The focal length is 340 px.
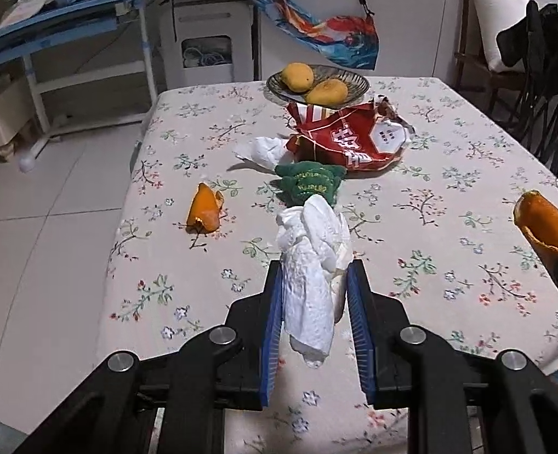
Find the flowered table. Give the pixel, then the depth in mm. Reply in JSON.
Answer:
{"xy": [451, 170], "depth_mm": 336}

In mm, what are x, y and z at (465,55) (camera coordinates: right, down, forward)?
(793, -719, 1146)

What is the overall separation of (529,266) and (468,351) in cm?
11.0

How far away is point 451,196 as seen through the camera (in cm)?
30.5

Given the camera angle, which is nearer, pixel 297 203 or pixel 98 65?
pixel 297 203

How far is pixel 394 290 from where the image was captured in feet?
0.764

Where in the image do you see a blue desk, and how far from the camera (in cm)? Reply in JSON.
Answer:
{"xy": [68, 22], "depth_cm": 79.3}

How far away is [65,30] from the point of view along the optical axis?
78.6 cm

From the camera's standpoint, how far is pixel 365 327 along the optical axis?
0.282 ft

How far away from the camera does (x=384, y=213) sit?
0.959 feet

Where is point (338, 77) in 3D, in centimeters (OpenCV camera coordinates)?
(9.2, -23.6, 49.1)

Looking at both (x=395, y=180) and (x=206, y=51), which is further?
(x=206, y=51)

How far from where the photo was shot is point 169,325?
214 millimetres

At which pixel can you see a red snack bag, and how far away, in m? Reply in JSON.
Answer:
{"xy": [347, 142], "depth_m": 0.337}

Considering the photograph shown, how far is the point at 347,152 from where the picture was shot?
0.316 m

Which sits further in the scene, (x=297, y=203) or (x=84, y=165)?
(x=84, y=165)

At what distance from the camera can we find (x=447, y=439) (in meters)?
0.048

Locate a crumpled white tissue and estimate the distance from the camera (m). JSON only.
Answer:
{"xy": [312, 268], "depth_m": 0.109}

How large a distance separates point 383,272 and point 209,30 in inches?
46.36

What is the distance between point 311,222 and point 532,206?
10.2 cm

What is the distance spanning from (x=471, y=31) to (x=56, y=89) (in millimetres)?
1934

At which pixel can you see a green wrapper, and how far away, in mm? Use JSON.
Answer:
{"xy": [312, 181], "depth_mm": 287}
